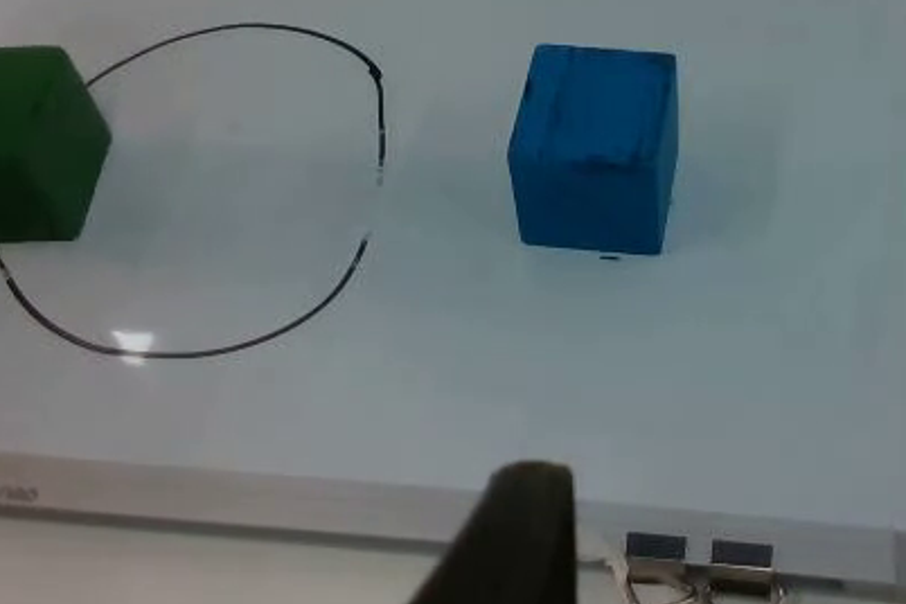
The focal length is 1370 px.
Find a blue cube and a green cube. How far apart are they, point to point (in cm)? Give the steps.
Blue cube: at (598, 129), depth ~ 43.4 cm
Green cube: at (12, 134), depth ~ 44.8 cm
Gap across the image ~ 19.0 cm
Depth gap = 44.8 - 43.4 = 1.4 cm
Total distance = sqrt(gap across the image**2 + depth gap**2) = sqrt(19.0**2 + 1.4**2) = 19.1 cm
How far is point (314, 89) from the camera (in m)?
0.525
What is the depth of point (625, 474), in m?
0.412
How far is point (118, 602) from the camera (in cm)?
40.3
